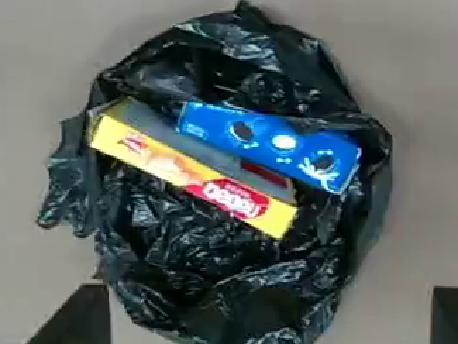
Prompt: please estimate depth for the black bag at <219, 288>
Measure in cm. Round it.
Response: 62

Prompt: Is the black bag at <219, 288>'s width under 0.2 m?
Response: no

